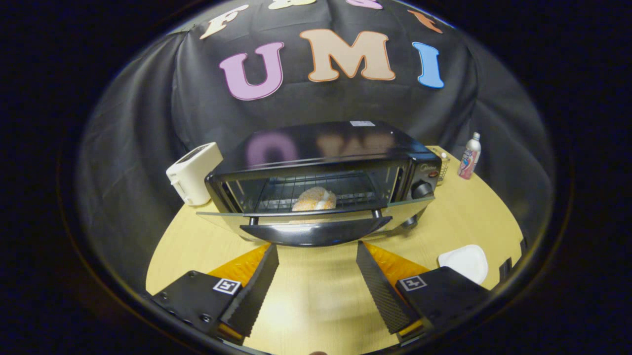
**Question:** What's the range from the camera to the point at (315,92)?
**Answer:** 20.3in

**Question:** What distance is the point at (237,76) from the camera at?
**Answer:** 17.4in

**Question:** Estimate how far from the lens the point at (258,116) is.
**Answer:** 22.4in

